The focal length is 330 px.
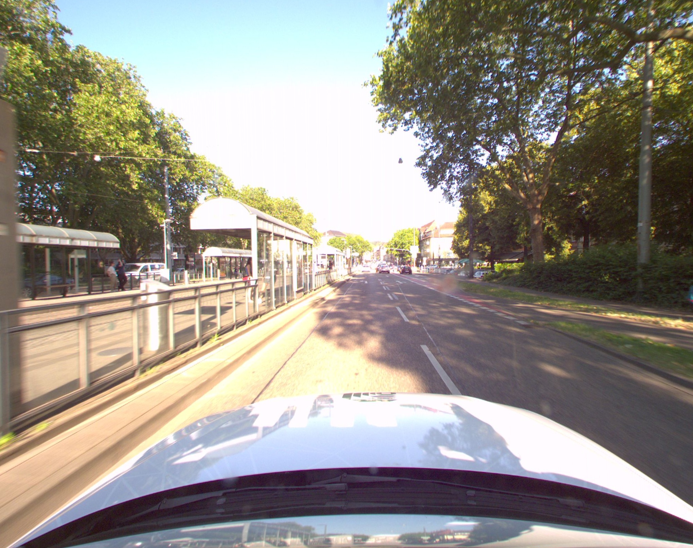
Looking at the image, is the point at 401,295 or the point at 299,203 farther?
the point at 299,203

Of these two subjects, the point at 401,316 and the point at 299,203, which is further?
the point at 299,203

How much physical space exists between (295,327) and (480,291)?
40.6 ft

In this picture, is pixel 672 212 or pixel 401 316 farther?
pixel 672 212

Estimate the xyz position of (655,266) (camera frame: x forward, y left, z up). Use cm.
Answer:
(1035, -1028, 25)

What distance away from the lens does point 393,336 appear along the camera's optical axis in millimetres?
7091

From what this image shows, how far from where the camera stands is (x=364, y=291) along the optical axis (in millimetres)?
18744

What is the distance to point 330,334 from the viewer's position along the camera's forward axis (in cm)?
743

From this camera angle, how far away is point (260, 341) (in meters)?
6.33

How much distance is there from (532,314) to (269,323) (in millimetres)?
7613

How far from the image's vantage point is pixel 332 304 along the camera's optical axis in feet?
43.0

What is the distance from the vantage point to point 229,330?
6777mm

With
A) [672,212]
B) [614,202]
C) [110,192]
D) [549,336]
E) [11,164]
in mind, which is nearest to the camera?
[11,164]

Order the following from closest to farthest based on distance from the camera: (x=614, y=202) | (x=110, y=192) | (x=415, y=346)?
(x=415, y=346), (x=614, y=202), (x=110, y=192)

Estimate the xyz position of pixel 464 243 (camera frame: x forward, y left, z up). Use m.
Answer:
(48.23, -17.73, 4.41)

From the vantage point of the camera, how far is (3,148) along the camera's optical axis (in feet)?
9.49

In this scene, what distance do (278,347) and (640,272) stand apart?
489 inches

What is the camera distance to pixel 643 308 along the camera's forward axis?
9577mm

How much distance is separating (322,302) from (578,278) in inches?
446

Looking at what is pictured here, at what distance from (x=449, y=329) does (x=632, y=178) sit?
2589cm

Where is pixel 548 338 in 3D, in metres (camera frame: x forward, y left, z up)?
(6.57, -4.16, -1.31)

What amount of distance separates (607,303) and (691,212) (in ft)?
51.1

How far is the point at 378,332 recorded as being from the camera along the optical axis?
24.5ft
